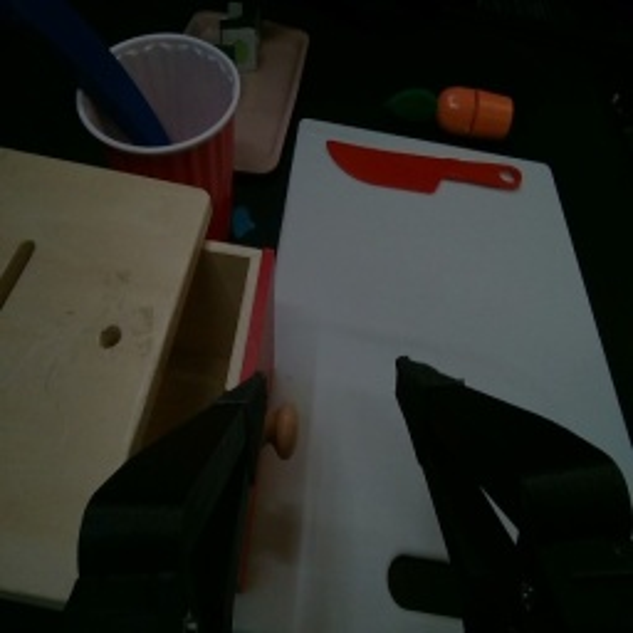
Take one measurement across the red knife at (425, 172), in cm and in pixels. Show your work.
Physical span ≈ 18.6 cm
Edges: (335, 160), (518, 185)
Span in pixels = √((518 - 335)² + (185 - 160)²) = 185 px
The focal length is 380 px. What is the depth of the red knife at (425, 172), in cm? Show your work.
Distance from the camera = focal length × physical span / span in pixels = 380 × 18.6 / 185 = 38.2 cm
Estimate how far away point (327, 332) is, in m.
0.28
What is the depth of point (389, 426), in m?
0.26
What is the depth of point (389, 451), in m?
0.25
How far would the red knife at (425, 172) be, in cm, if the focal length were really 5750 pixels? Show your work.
Distance from the camera = focal length × physical span / span in pixels = 5750 × 18.6 / 185 = 578.1 cm
